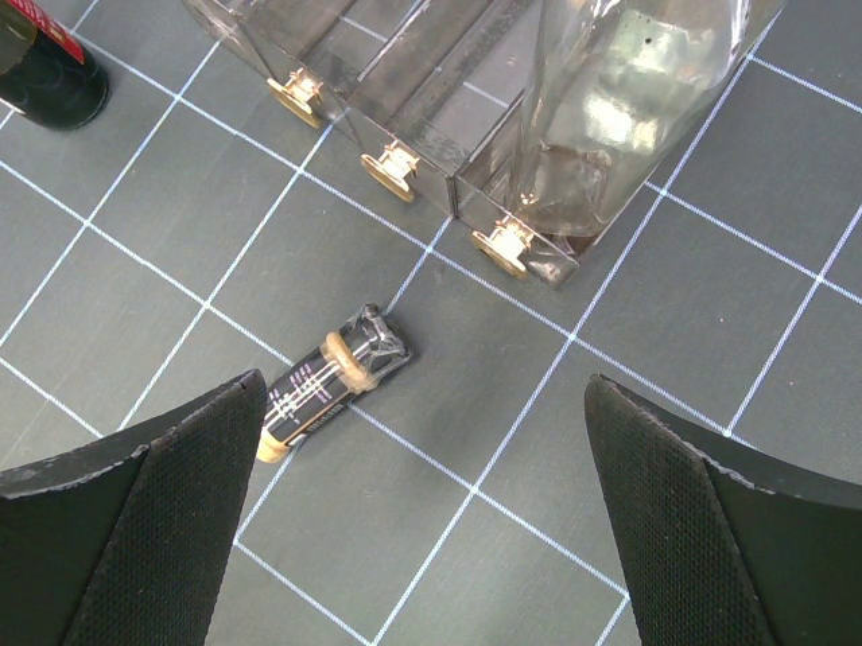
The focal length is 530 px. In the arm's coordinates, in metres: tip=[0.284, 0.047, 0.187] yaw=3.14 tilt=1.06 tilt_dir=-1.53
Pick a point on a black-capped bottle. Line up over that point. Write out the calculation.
Black-capped bottle: at (51, 80)
Spot straight below the gripper: (451, 405)
Error right in the image ≈ -0.254 m
Error up in the image ≈ 0.204 m
Image right, in the arm's axes = (cos(yaw), sin(yaw)) = (cos(3.14), sin(3.14)) = (-1.000, 0.002)
Image up, in the arm's axes = (-sin(yaw), cos(yaw)) = (-0.002, -1.000)
Move = error right × image right + error up × image up = -0.254 × (-1.000, 0.002) + 0.204 × (-0.002, -1.000) = (0.254, -0.205) m
Target = tip + move = (0.284, 0.047) + (0.254, -0.205) = (0.538, -0.158) m
Distance to move = √(0.254² + (-0.205)²) = 0.326 m
Lined up to begin with (within 0.02 m)? 0.326 ≥ 0.02, so no
